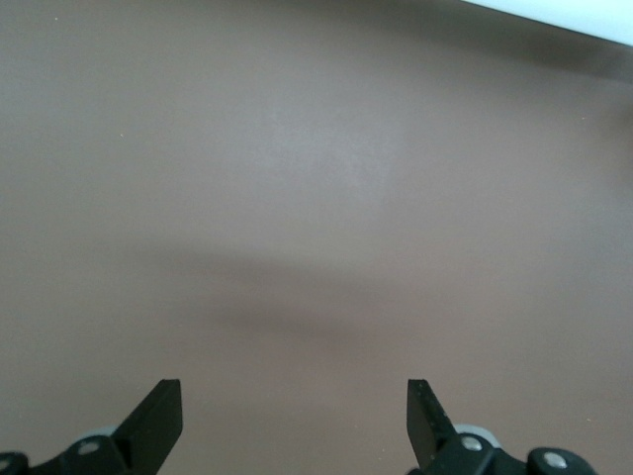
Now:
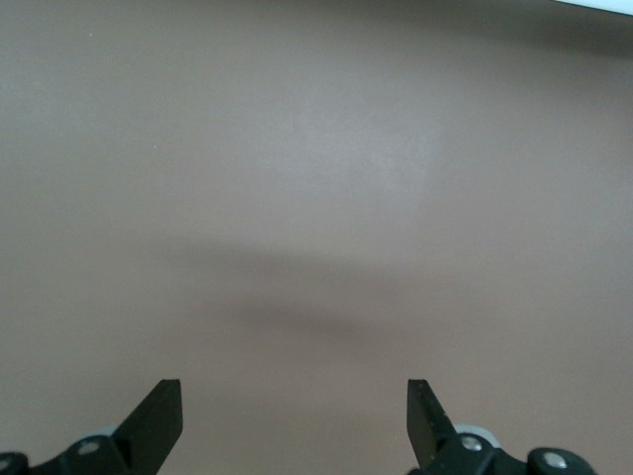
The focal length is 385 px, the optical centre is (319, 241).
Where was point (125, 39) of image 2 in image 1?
[92, 24]
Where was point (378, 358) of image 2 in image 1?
[339, 350]
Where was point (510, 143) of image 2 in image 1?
[469, 145]
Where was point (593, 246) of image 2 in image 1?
[543, 246]
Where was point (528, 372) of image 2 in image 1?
[481, 364]
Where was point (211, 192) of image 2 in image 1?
[177, 182]
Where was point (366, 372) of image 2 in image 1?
[327, 363]
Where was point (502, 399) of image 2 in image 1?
[457, 390]
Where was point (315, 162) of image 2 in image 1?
[281, 156]
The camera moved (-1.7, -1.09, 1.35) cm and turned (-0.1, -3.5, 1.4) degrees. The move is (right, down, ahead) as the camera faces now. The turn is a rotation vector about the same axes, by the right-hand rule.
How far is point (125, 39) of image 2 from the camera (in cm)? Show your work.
Match in image 1: (92, 24)
Lens distortion: small
Corrected for the turn = (92, 24) rotated by (0.1, 3.5, -1.4) degrees = (117, 36)
Disparity in x = 117 - 125 = -8 px, too small to triangulate
Depth by eye ≈ 51.0 cm
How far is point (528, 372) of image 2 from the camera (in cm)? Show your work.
Match in image 1: (481, 364)
Lens distortion: small
Corrected for the turn = (481, 364) rotated by (0.1, 3.5, -1.4) degrees = (512, 362)
Disparity in x = 512 - 528 = -16 px
Pixels from centre = 512 - 319 = 193 px
Depth = (focal length × move right - pixels from centre × move ahead) / disparity = (385 × (-1.7) - 193 × 1.35) / (-16) = (-654.5 - 260.55) / (-16) = -915.05 / (-16) = 57.2 cm
